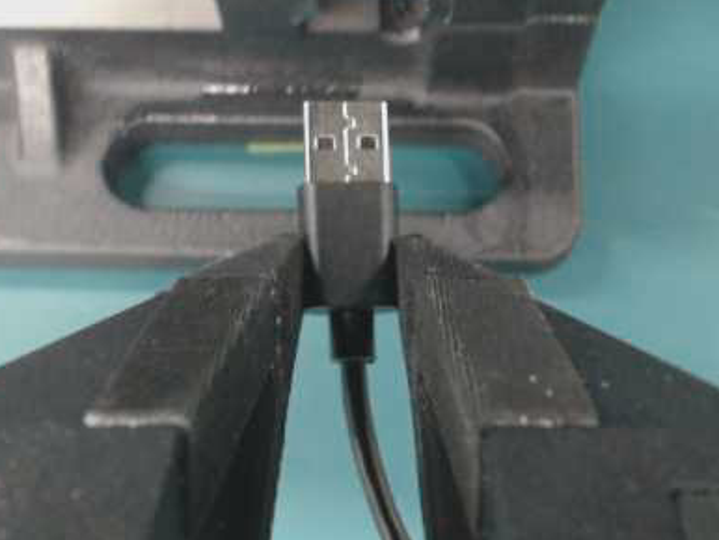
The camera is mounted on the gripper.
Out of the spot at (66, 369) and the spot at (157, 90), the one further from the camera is the spot at (157, 90).
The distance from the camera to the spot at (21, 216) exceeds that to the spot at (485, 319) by 0.098 m.
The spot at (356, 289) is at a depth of 0.166 m.
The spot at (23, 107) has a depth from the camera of 0.213 m.
